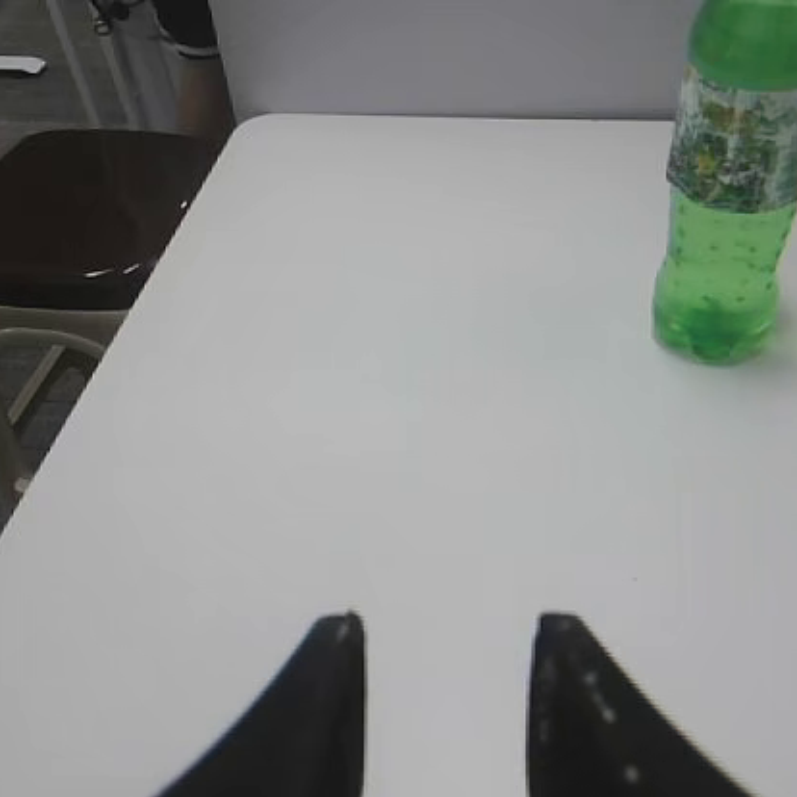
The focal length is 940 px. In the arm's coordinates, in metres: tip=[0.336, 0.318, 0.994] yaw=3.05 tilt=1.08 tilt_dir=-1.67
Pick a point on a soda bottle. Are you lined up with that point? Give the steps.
Soda bottle: at (740, 181)
Where the gripper would land if lowered straight down: below the image
Offset right in the image ≈ 0.128 m
Offset up in the image ≈ 0.291 m
Image right, in the arm's axes = (cos(yaw), sin(yaw)) = (cos(3.05), sin(3.05)) = (-0.996, 0.091)
Image up, in the arm's axes = (-sin(yaw), cos(yaw)) = (-0.091, -0.996)
Move = offset right × image right + offset up × image up = 0.128 × (-0.996, 0.091) + 0.291 × (-0.091, -0.996) = (-0.154, -0.278) m
Target = tip + move = (0.336, 0.318) + (-0.154, -0.278) = (0.182, 0.040) m
Length of the move = √((-0.154)² + (-0.278)²) = 0.318 m
Lined up (within 0.02 m)? 0.318 ≥ 0.02, so no
